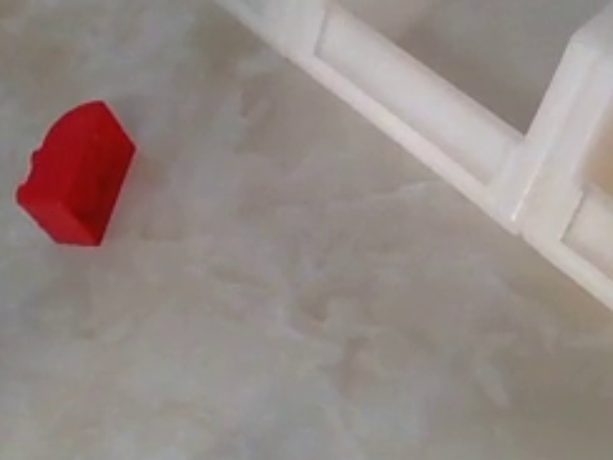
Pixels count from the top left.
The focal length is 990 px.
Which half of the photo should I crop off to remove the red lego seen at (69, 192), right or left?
left

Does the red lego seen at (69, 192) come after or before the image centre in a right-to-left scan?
after

